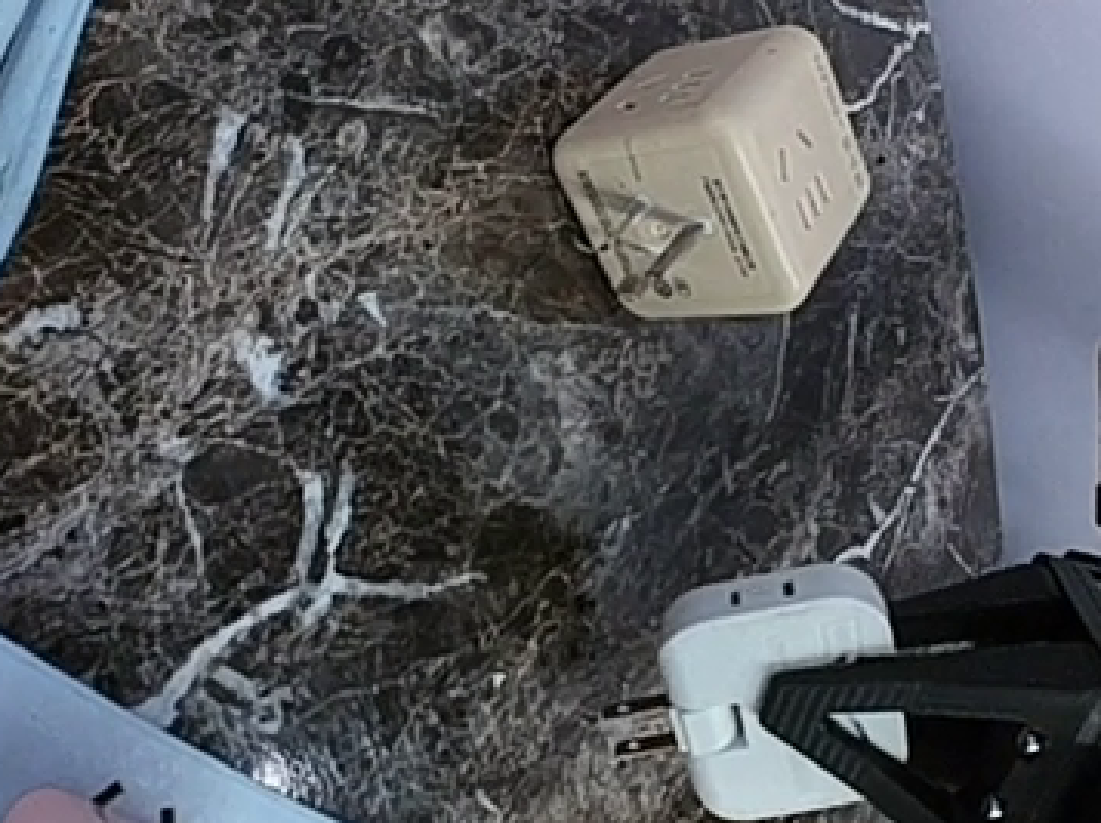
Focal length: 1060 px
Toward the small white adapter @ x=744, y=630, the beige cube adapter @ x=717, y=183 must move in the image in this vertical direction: down.
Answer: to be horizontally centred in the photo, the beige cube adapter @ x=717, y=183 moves left.
